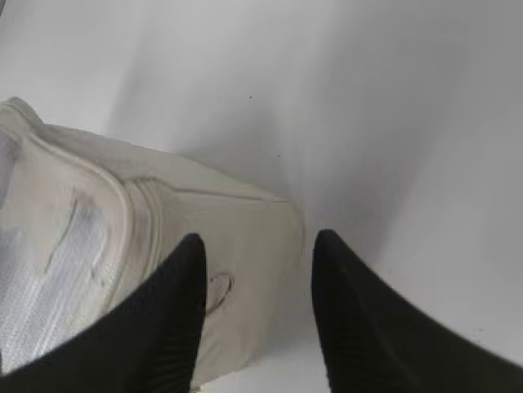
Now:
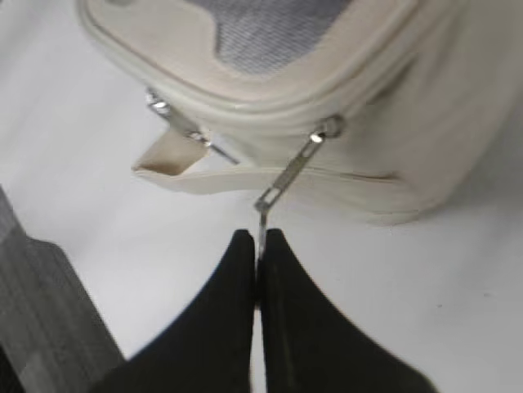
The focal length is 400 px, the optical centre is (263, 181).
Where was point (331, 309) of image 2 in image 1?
on the gripper
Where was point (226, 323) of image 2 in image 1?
on the gripper
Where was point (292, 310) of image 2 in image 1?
on the gripper
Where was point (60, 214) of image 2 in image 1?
out of view
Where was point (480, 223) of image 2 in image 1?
out of view
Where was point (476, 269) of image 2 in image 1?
out of view
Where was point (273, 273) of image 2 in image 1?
on the gripper
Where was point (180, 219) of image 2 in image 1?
out of view
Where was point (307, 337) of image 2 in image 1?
on the gripper
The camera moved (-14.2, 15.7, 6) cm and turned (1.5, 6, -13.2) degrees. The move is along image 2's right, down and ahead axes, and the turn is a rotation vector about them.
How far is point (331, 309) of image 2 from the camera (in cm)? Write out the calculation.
Match in image 1: it moves with the camera, so can't triangulate
Estimated depth ≈ 7.9 cm
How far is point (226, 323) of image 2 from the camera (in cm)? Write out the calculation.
Match in image 1: it moves with the camera, so can't triangulate
Estimated depth ≈ 7.4 cm
